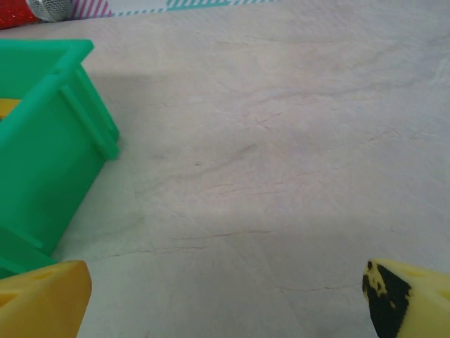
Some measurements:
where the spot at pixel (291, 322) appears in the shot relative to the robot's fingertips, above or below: Below.
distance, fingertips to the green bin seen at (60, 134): 0.131 metres.
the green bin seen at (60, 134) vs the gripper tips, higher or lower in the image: Higher.
